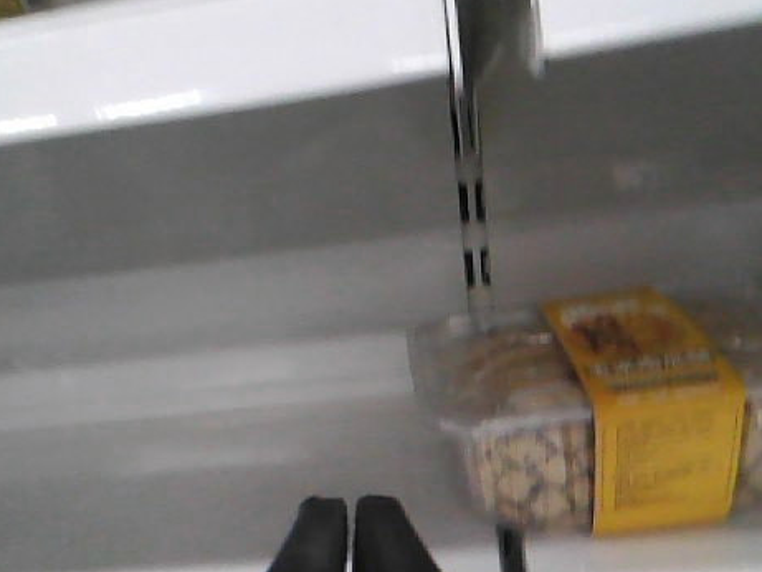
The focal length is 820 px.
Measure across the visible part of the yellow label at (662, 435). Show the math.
Real span ≈ 14.9 cm
Endpoints: (630, 289), (683, 525)
Apparent span = √((683 - 630)² + (525 - 289)²) = 242 px
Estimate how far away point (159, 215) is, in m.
0.618
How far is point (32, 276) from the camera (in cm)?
65.3
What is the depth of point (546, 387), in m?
0.437
